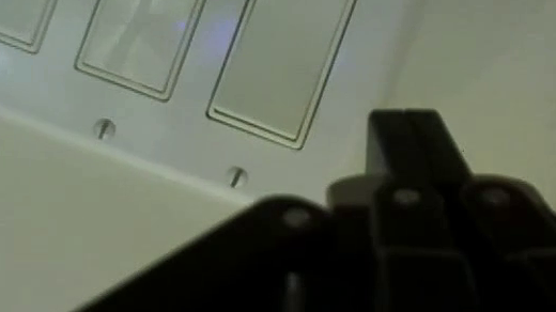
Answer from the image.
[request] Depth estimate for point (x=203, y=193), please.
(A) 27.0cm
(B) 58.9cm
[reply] (A)
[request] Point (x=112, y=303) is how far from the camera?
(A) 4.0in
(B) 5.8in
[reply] (A)
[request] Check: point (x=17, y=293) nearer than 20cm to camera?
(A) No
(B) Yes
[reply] (A)
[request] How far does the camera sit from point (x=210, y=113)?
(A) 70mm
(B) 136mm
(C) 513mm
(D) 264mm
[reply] (D)
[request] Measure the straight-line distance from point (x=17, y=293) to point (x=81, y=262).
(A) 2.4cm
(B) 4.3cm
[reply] (A)
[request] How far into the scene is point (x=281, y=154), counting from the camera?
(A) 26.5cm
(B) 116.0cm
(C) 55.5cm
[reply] (A)
